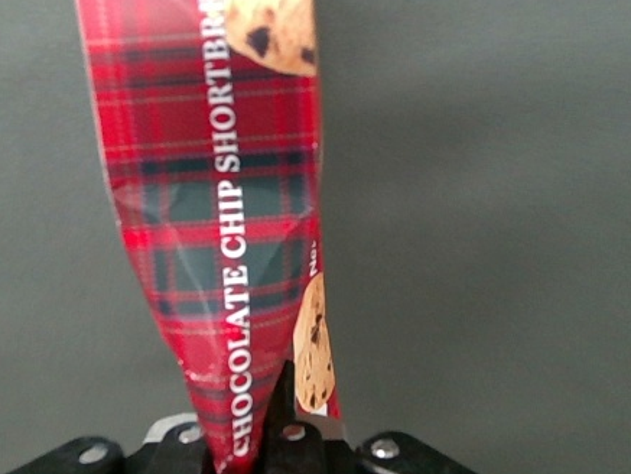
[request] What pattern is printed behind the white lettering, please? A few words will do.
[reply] Red and green tartan plaid
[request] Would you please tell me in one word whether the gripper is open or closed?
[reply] Closed
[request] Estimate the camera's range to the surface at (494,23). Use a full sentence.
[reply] From the lens, the surface at (494,23) is about 19.9 cm away.
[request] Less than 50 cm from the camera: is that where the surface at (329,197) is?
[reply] yes
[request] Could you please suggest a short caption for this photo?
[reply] Chocolate chip shortbread package in a gripper
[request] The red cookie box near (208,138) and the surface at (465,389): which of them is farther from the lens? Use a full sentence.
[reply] When the red cookie box near (208,138) and the surface at (465,389) are compared by camera distance, the farther is the surface at (465,389).
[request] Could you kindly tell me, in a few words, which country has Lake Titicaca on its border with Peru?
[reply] Bolivia
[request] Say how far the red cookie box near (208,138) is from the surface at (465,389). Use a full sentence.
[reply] The distance of the red cookie box near (208,138) from the surface at (465,389) is about 19.1 cm.
